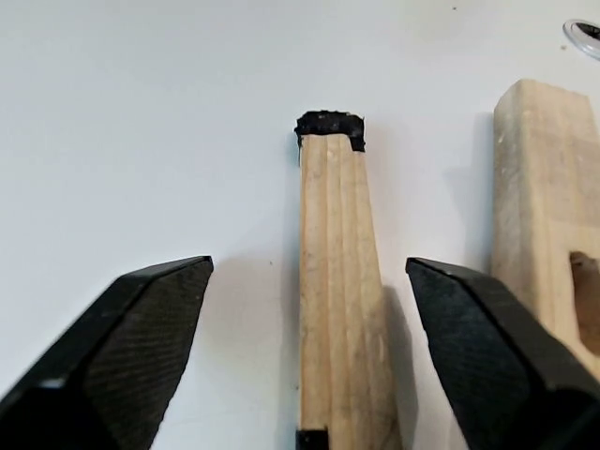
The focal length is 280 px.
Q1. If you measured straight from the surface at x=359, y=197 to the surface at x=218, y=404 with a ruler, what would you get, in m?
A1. Close to 0.088 m.

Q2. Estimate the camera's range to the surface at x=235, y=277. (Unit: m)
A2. 0.111 m or so.

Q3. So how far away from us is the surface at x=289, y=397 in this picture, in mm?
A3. Roughly 96 mm.

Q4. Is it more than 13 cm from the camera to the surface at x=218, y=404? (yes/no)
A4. no

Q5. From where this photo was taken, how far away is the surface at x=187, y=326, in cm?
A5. About 8.0 cm from the camera.

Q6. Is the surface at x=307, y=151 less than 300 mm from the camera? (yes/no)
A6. yes

